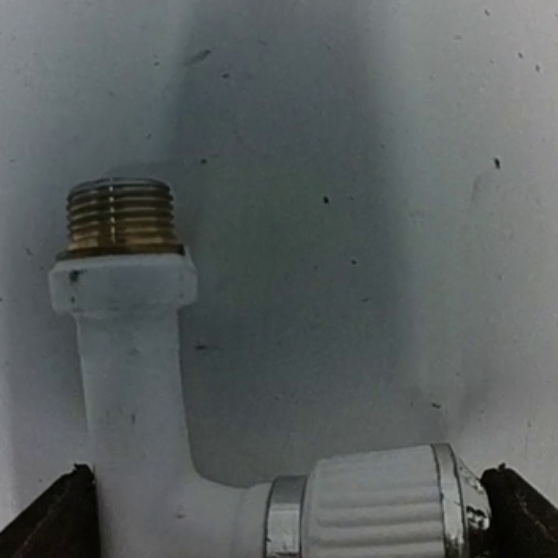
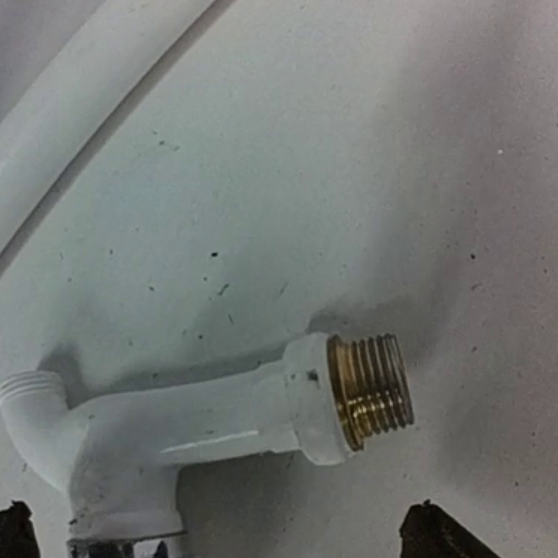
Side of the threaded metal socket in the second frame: right.
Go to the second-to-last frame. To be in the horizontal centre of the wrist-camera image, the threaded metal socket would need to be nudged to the right.
